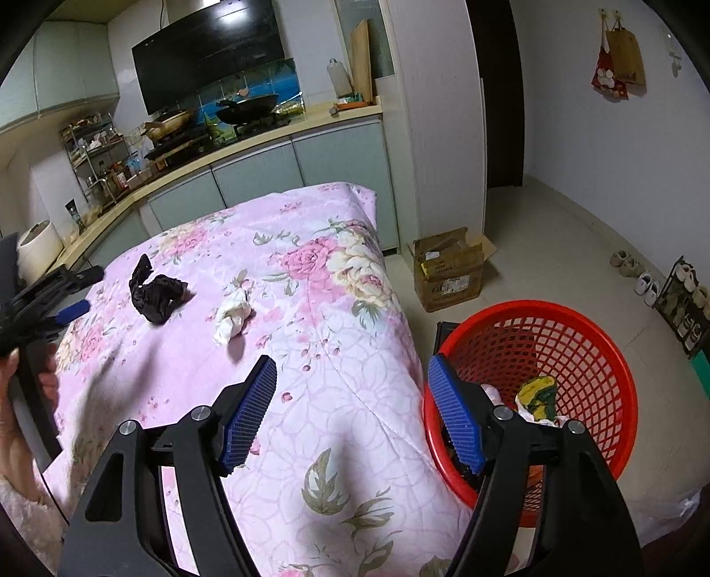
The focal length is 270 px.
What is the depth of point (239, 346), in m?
0.24
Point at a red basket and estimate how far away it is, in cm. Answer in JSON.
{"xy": [509, 343], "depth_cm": 25.3}
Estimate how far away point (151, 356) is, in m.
0.25
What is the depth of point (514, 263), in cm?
121.2
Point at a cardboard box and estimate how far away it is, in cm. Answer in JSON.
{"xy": [449, 259], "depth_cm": 94.7}
